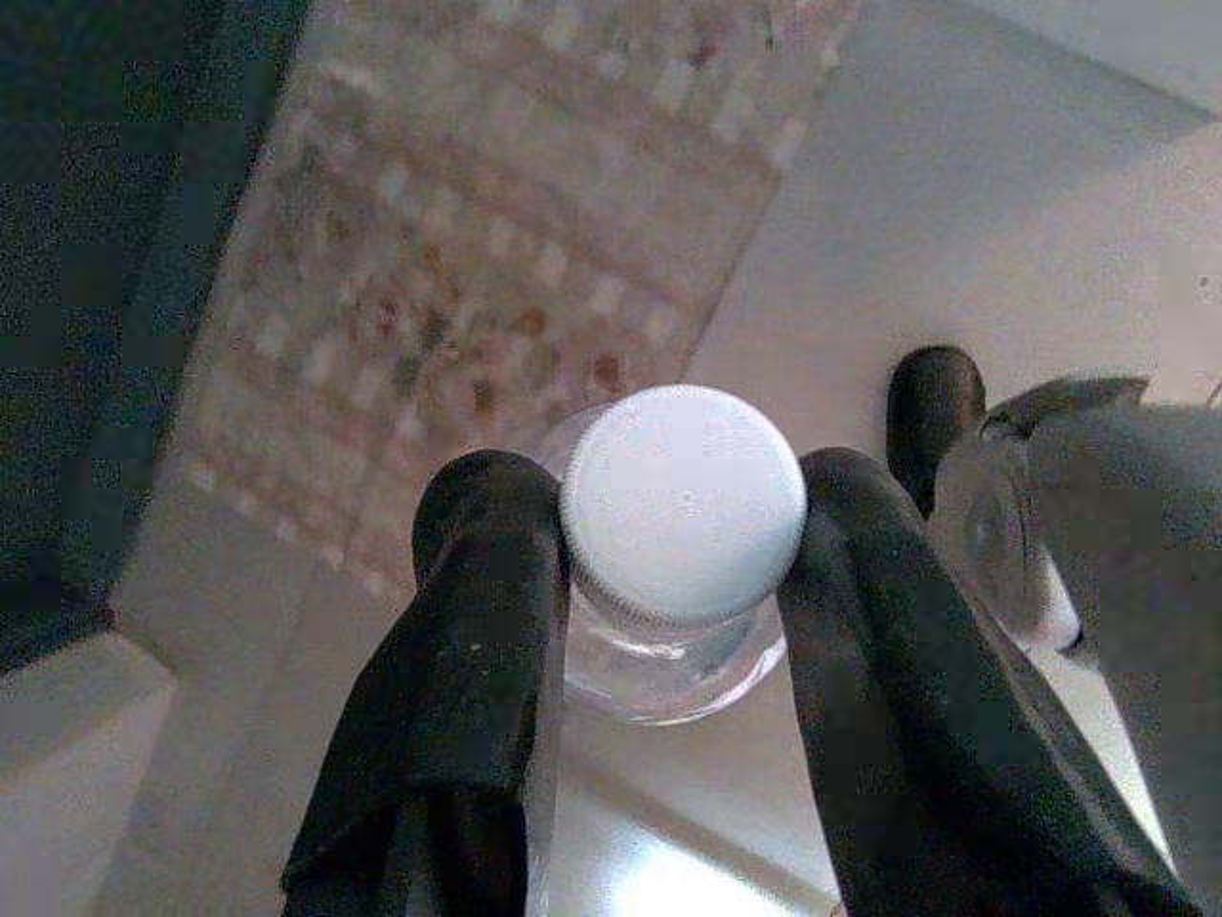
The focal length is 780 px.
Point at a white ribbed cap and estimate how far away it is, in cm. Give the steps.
Position in the image: (682, 501)
Endpoints: (683, 386), (683, 629)
Size in the image = 629 − 386 = 243 px
Real size ≈ 2.7 cm
Depth = focal length × real size ÷ size in the image = 780 × 2.7 ÷ 243 = 8.7 cm
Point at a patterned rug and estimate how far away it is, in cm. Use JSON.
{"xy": [499, 268], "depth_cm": 65.7}
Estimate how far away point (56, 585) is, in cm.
75.0
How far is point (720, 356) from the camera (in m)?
0.637
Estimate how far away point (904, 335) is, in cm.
60.7
